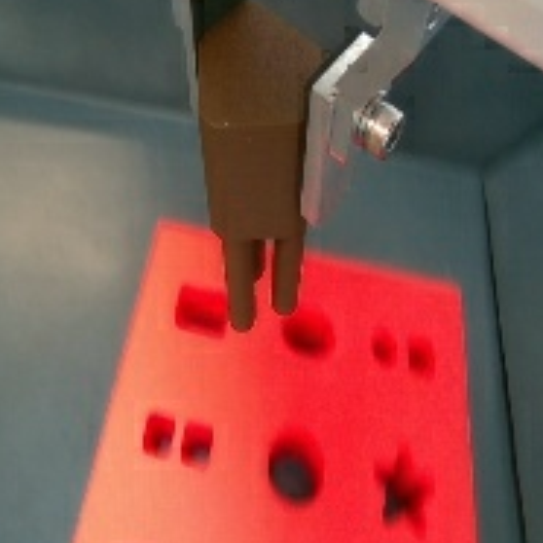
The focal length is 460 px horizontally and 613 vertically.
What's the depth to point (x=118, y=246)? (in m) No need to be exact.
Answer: about 0.39 m
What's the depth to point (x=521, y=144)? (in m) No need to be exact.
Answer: about 0.42 m
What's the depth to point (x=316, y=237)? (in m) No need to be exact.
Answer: about 0.41 m
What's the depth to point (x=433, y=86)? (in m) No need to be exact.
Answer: about 0.40 m
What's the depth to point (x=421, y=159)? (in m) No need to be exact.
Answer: about 0.45 m
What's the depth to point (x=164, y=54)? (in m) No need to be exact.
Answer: about 0.42 m
